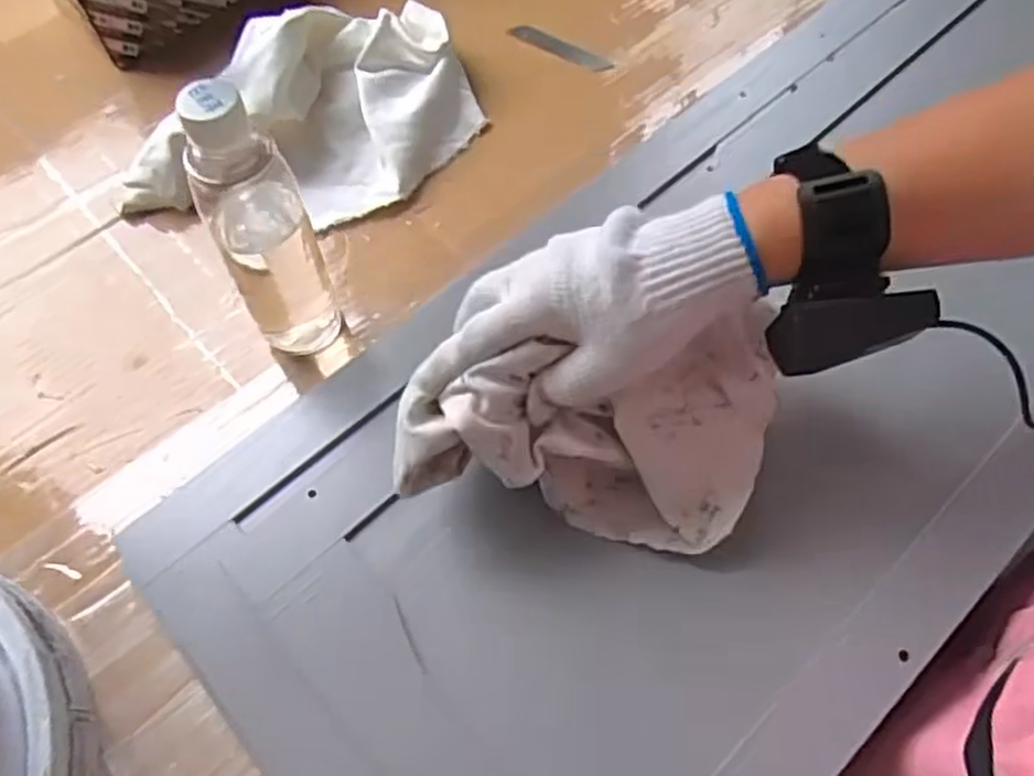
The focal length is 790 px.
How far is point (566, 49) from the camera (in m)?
0.68
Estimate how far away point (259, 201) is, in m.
0.45
